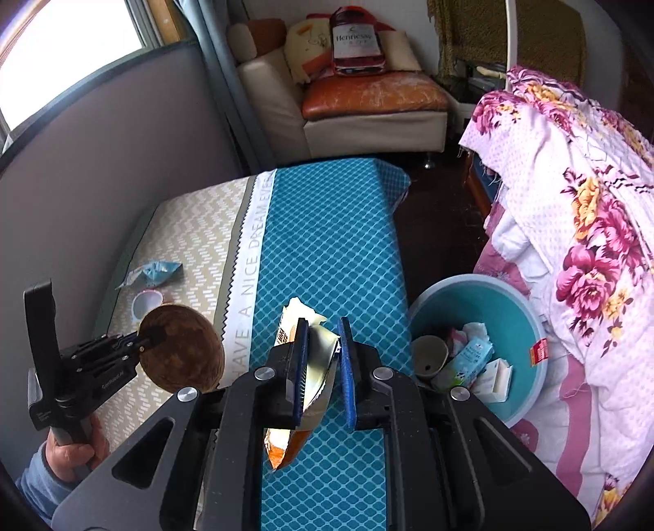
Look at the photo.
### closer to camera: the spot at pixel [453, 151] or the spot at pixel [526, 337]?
the spot at pixel [526, 337]

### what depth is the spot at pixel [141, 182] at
56.7cm

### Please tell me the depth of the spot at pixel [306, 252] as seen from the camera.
34.5cm

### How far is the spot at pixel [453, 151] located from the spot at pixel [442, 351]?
118.7cm

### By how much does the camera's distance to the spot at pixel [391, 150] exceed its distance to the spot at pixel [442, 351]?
67.8cm

